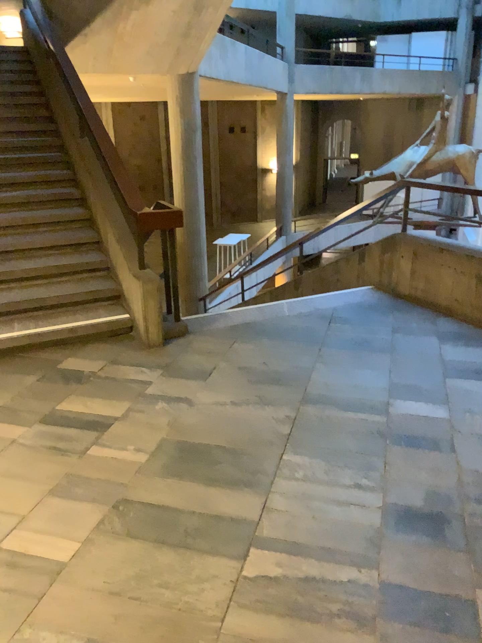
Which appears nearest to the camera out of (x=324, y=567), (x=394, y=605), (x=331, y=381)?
(x=394, y=605)

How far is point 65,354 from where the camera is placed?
358cm

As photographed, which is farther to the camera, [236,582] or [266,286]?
[266,286]

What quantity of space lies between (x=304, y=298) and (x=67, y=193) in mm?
2342

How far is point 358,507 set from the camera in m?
2.10

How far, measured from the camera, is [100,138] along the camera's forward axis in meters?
4.36

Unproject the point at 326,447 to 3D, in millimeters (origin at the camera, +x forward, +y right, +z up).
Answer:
(2504, 406, -623)

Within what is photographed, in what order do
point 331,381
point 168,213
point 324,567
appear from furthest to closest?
point 168,213 > point 331,381 > point 324,567

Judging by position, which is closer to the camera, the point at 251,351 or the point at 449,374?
the point at 449,374

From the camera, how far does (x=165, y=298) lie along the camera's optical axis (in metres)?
3.86

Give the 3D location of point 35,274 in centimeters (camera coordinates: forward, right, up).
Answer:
(415, -160, 32)

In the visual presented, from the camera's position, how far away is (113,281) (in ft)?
13.5

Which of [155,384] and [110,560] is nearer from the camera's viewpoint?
[110,560]

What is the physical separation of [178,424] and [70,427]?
551 mm

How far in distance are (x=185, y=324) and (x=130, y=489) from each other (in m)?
1.90

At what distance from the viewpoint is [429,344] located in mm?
3574

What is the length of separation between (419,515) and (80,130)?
403 centimetres

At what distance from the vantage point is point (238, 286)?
4875mm

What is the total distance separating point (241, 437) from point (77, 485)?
79cm

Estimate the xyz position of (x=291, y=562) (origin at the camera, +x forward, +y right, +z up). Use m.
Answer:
(1.85, 0.18, -0.86)

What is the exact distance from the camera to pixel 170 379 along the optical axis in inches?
127

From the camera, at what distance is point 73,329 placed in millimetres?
3779

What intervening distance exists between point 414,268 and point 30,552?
353cm
